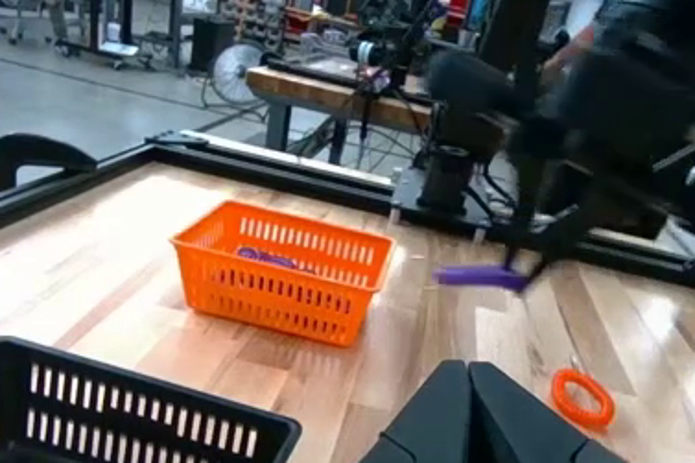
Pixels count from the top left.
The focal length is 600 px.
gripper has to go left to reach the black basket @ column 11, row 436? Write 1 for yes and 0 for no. 1
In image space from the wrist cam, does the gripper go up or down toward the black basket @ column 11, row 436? The gripper, to aim squarely at the black basket @ column 11, row 436, must move in the image down.
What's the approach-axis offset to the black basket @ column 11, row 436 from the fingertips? Moving straight along its axis, the tool tip reaches the level of the black basket @ column 11, row 436 after 6.0 inches.
